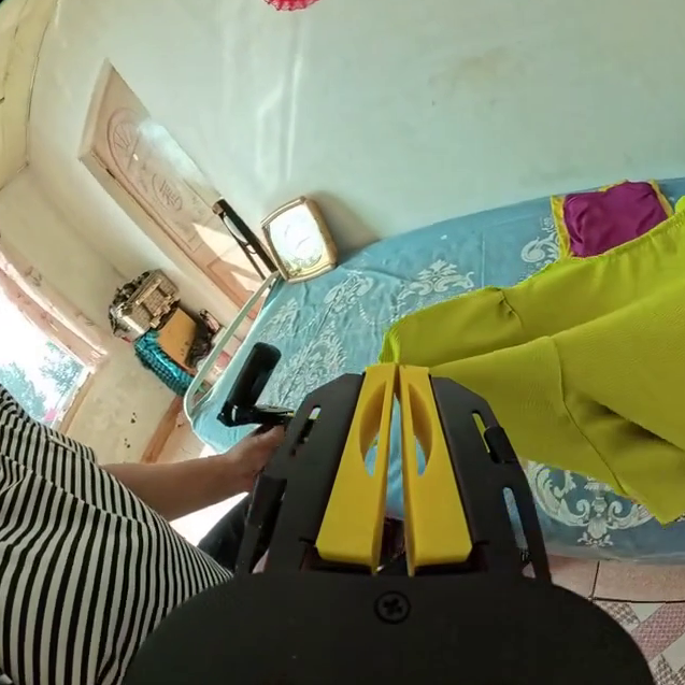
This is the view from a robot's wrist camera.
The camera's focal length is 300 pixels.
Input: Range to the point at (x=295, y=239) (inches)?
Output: About 48.7in
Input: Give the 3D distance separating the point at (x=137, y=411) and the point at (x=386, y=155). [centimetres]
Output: About 288.1cm
